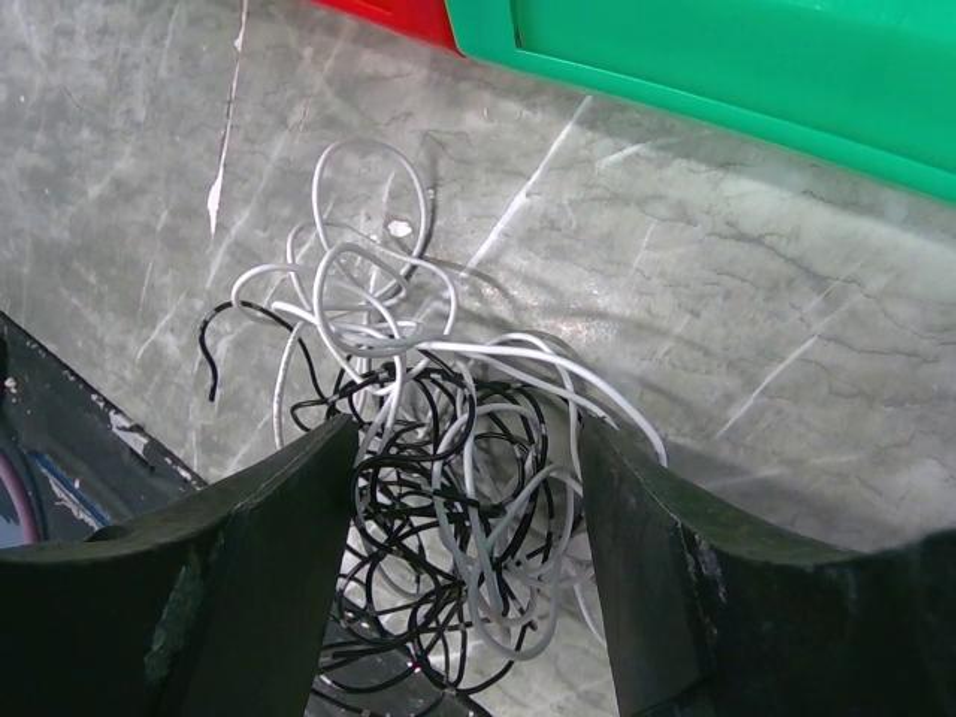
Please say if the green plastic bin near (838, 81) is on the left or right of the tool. Right.
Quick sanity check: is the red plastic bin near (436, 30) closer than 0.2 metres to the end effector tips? Yes.
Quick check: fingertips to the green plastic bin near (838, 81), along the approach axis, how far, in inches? 0.2 inches from the fingertips.
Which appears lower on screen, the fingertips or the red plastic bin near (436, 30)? In the camera image, the fingertips appear lower than the red plastic bin near (436, 30).
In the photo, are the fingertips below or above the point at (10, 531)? In the photo, the fingertips are above the point at (10, 531).
